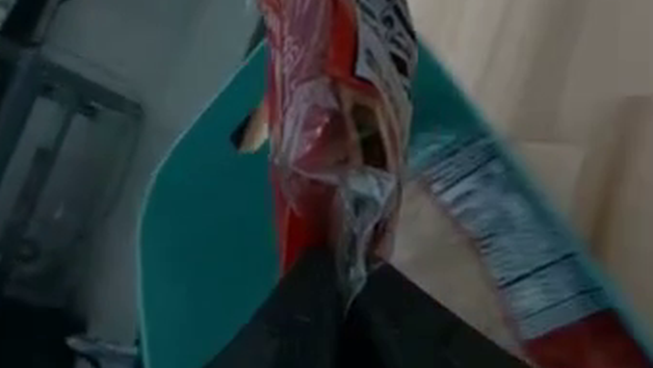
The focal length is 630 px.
Along the viewing direction, how far away is the teal tub at <212, 232>? Answer in feet. 1 foot
What depth does the camera see the point at <114, 259> at? Answer in feet. 8 feet
Estimate how far from the lens the point at <149, 56> is. Answer in feet. 10 feet
What's the range from the camera to the point at <29, 112>? Answer in feet. 8 feet
